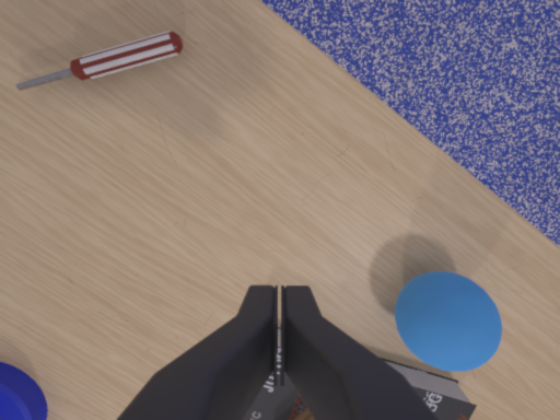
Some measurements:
- Please tell me the depth of the ball at x=447, y=321 as seen from the camera. Tell me briefly.
- The ball at x=447, y=321 sits 190 mm from the camera.
- So how far away from us is the screwdriver at x=115, y=59 in this picture? Use a full sentence.
- Measured from the camera, the screwdriver at x=115, y=59 is 202 mm away.
- Camera-to-pixel x=255, y=140 range? Tell me briefly.
- Pixel x=255, y=140 is at a depth of 226 mm.
- Do you think pixel x=13, y=164 or pixel x=516, y=71 is closer to the camera? Use a full sentence.
- When pixel x=13, y=164 and pixel x=516, y=71 are compared by distance to the camera, the closer is pixel x=13, y=164.
- Which object, pixel x=441, y=8 or pixel x=260, y=43, has more distance to the camera? Use a full sentence.
- In this photo, of pixel x=441, y=8 and pixel x=260, y=43, the more distant one is pixel x=441, y=8.
- From where this photo was taken, how far away is pixel x=383, y=326? Tell me briefly.
- Measured from the camera, pixel x=383, y=326 is 258 mm away.
- Please report the distance between the lens and pixel x=398, y=38. Use a full sentence.
- Relative to the camera, pixel x=398, y=38 sits at a depth of 800 mm.
